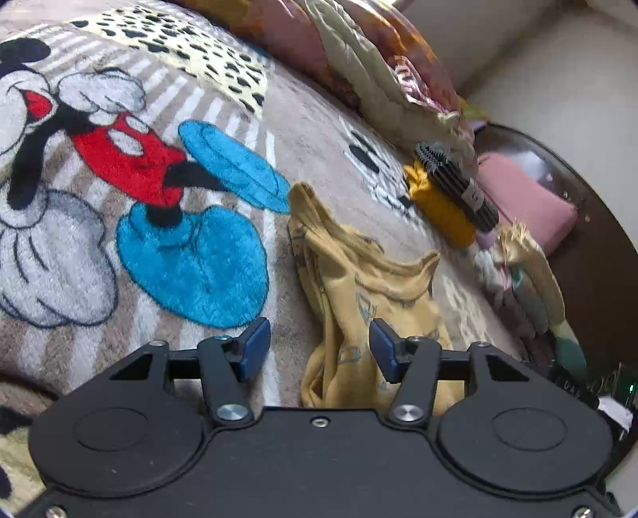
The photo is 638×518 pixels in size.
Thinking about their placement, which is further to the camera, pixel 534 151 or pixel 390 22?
pixel 534 151

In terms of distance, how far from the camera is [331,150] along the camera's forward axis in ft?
1.28

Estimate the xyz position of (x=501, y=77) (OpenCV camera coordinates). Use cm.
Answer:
(118.5, -117.0, 141.3)

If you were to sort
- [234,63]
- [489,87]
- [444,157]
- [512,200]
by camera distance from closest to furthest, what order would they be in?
[234,63], [444,157], [512,200], [489,87]

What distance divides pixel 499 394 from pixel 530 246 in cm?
58.2

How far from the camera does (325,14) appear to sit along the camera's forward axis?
562 millimetres

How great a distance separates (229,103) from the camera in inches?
10.87

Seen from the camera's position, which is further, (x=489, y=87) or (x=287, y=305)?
(x=489, y=87)

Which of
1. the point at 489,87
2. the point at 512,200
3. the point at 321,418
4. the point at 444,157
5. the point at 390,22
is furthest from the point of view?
the point at 489,87

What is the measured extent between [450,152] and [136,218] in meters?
0.91

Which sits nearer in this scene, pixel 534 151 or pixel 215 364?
pixel 215 364

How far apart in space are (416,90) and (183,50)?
2.031 ft

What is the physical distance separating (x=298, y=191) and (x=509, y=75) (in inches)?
80.54

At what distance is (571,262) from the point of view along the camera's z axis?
80.1 centimetres

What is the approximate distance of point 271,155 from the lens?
0.886 feet

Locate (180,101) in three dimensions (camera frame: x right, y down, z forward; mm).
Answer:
(-124, -137, 215)

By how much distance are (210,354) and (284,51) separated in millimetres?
706

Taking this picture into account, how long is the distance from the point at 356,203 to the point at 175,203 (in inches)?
8.74

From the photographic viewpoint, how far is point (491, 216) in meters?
0.51

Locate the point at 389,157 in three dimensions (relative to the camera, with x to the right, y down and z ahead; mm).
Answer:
(154, -222, 628)

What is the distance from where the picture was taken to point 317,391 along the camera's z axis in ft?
0.46

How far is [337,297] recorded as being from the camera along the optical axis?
16.3cm

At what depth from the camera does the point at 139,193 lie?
141 mm
